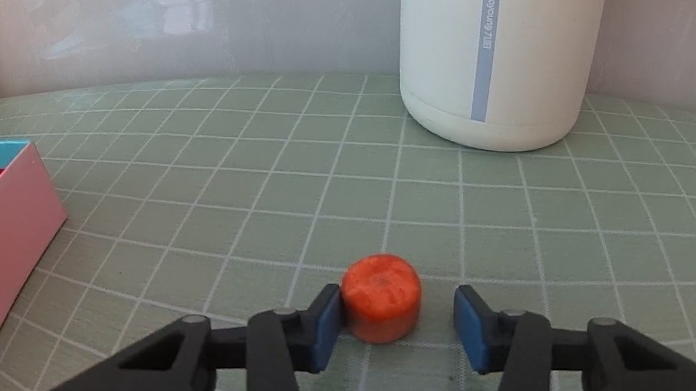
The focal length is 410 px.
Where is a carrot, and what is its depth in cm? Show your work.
Location: (379, 287)
Edge pixels: (381, 254), (381, 343)
Size in the image = 343 − 254 = 89 px
Physical size ≈ 3.4 cm
Depth = focal length × physical size / size in the image = 410 × 3.4 / 89 = 15.7 cm
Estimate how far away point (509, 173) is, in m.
0.24
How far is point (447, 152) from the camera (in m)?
0.25
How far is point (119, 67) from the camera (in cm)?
38.3
